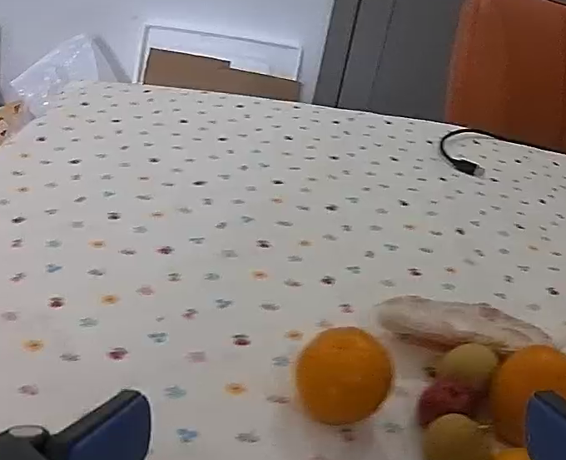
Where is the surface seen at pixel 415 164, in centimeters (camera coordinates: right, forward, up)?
(11.0, 50.7, 5.5)

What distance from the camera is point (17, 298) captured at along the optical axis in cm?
27.5

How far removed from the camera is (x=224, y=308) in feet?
0.978

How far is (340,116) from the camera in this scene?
1.925 ft

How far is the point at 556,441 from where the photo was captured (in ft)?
0.377

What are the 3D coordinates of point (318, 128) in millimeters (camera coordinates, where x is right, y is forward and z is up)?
(31, 544, 90)

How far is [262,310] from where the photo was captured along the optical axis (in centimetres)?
30.1

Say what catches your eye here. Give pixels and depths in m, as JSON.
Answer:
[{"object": "counter", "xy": [148, 229], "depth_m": 0.349}]

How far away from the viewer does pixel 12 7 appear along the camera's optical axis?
1.674m

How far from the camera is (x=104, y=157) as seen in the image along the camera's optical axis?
422mm

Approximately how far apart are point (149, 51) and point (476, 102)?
125.6cm

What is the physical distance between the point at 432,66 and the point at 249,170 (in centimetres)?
145.4

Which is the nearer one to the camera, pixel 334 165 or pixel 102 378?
pixel 102 378

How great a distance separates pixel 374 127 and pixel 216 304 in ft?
1.059

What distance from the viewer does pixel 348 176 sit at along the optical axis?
460 millimetres

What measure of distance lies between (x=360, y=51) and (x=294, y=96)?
0.236 metres

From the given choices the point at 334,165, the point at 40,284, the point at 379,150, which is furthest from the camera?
the point at 379,150

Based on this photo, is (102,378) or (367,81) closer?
(102,378)
